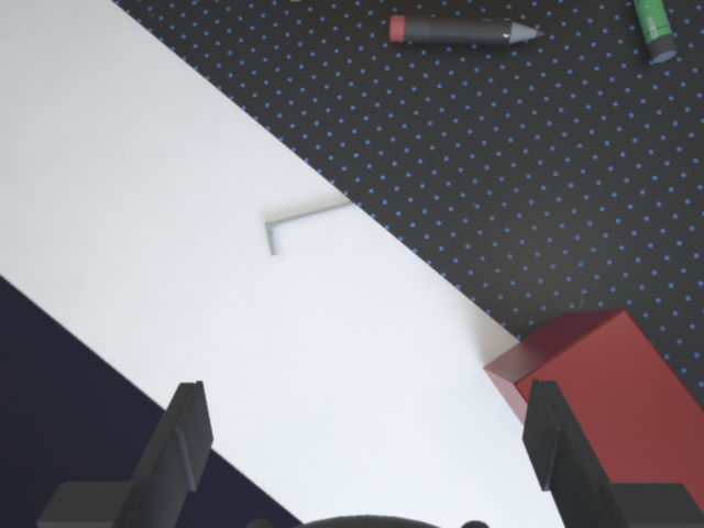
Input: The block @ 613,396 nearer to the lens than the battery @ 656,30? Answer yes or no.
Output: yes
Input: In this picture, how far from the camera is the marker @ 459,30? Use centimetres.
Output: Estimated at 32.8 centimeters.
Input: What is the distance between the camera and the hex key @ 299,218? Use centimetres.
Output: Approximately 33.5 centimeters.
Input: Can you tell how far the surface at 113,144 is from the camera? Use centimetres.
Output: I'd estimate 36.3 centimeters.
Input: Let me know the depth of the surface at 256,52. Use centimetres.
Output: Roughly 35.8 centimeters.
Input: what depth is the surface at 223,57 at
Use centimetres.
Output: Estimated at 36.0 centimeters.
